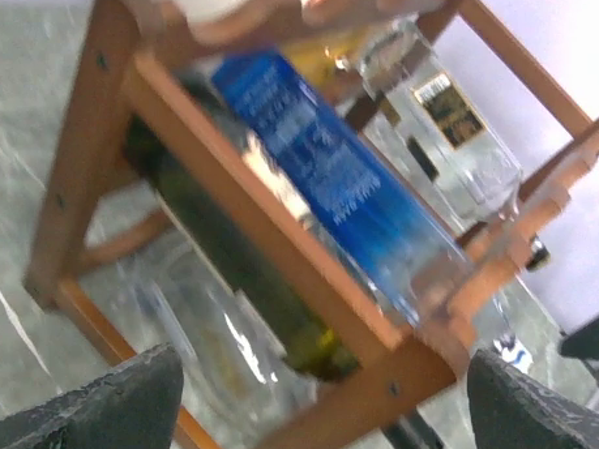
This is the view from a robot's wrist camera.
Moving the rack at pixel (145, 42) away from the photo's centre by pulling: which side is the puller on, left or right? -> Left.
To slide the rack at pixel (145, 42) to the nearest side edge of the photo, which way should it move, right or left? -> Left.
